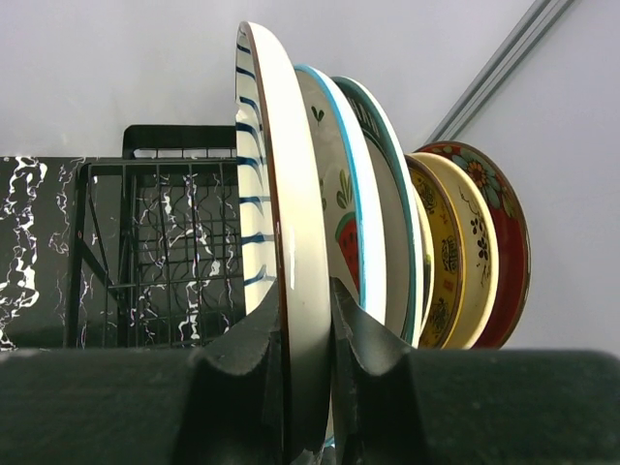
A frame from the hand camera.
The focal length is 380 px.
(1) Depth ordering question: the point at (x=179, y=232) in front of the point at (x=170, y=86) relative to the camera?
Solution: no
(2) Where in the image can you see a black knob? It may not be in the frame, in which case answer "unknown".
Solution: unknown
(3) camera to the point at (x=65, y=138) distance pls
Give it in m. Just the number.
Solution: 0.499
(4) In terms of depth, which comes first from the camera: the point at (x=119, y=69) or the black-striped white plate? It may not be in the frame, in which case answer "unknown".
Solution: black-striped white plate
